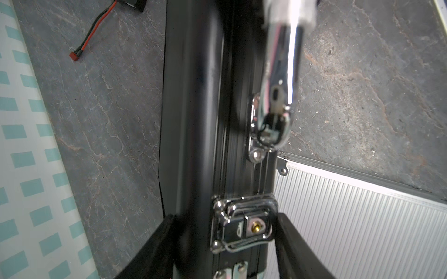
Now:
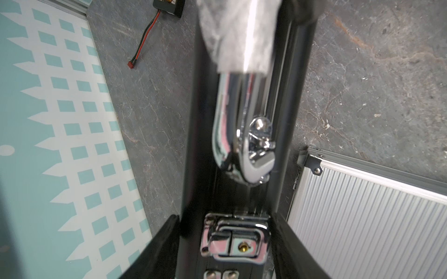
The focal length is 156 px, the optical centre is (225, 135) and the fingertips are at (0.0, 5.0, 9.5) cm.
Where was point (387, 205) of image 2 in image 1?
[339, 198]
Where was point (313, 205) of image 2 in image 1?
[281, 204]
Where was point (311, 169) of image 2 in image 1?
[278, 170]
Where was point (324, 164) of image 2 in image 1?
[289, 165]
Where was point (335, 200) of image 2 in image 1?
[299, 198]
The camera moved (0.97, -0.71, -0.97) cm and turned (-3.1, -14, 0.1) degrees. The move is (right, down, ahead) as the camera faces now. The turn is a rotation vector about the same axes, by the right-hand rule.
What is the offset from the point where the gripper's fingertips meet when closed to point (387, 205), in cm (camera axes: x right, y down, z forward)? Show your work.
In image 1: (339, 198)
Lens distortion: small
With the camera's turn undone = (339, 198) rotated by (3.1, 14, -0.1) degrees = (408, 203)
Disparity in x = 408 - 387 = 21 px
Pixels from centre = 408 - 225 = 183 px
Depth = (focal length * move right - pixels from centre * move ahead) / disparity = (156 * 0.97 - 183 * (-0.97)) / 21 = (151.32 - (-177.51)) / 21 = 328.83 / 21 = 15.7 cm
Right of the camera: about 16.3 cm
Down from the camera: about 6.7 cm
From the fingertips = (right, down, depth) - fingertips = (16.3, 6.7, 15.7) - (0.0, 5.0, 9.5) = (16.3, 1.7, 6.2) cm
If I closed now, would that point be between the fingertips? no
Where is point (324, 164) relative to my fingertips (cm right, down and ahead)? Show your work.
In image 1: (289, 165)
Lens distortion: small
With the camera's turn undone = (289, 165) rotated by (3.1, 14, -0.1) degrees = (339, 160)
Disparity in x = 339 - 324 = 15 px
Pixels from centre = 339 - 225 = 114 px
Depth = (focal length * move right - pixels from centre * move ahead) / disparity = (156 * 0.97 - 114 * (-0.97)) / 15 = (151.32 - (-110.58)) / 15 = 261.9 / 15 = 17.5 cm
Right of the camera: about 11.1 cm
Down from the camera: about 3.1 cm
From the fingertips = (right, down, depth) - fingertips = (11.1, 3.1, 17.5) - (0.0, 5.0, 9.5) = (11.1, -1.9, 8.0) cm
If I closed now, would that point be between the fingertips? no
